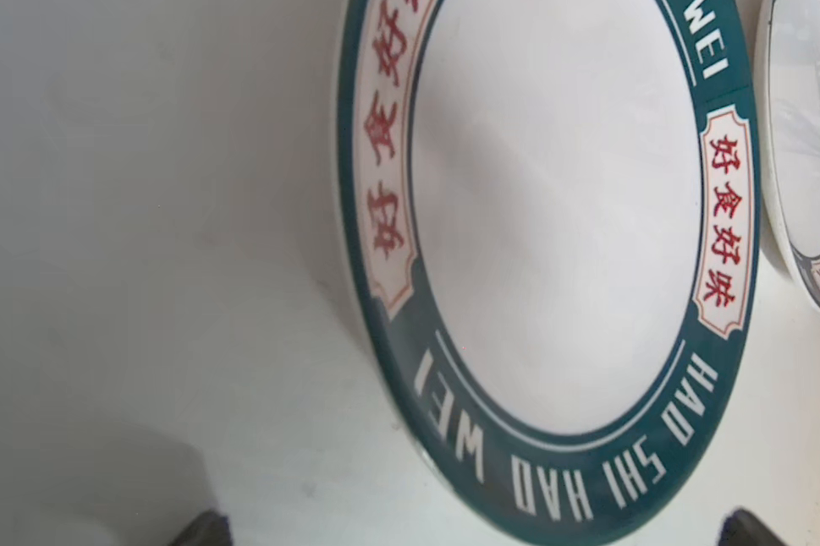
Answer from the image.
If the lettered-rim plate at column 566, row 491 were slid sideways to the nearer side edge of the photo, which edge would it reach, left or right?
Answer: right
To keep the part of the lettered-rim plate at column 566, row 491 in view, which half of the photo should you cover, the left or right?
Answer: left
